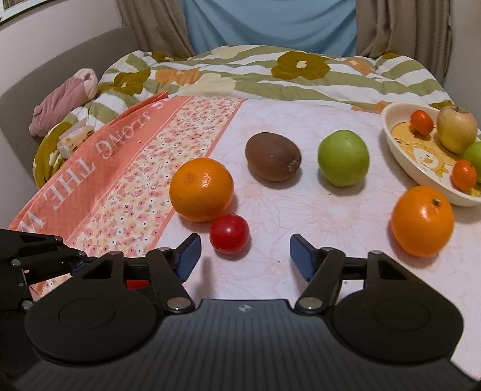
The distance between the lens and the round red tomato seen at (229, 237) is 6.5 inches.
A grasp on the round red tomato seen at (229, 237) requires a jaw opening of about 1.2 inches.
